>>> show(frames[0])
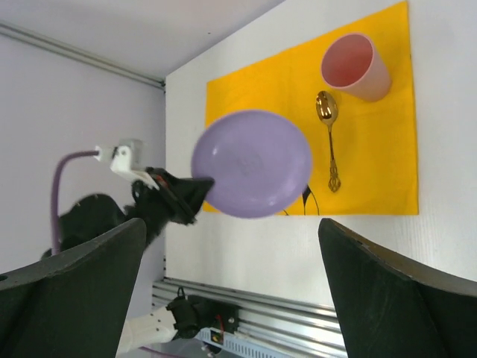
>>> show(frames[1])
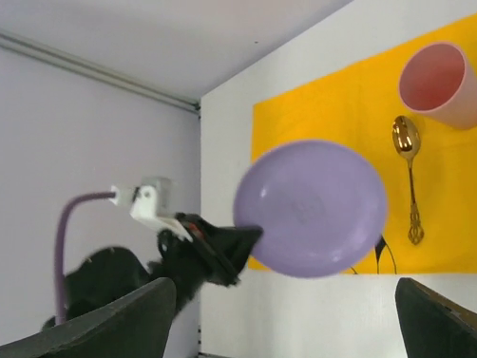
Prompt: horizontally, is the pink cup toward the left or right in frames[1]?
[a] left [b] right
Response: [b] right

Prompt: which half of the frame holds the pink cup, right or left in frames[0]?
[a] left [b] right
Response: [b] right

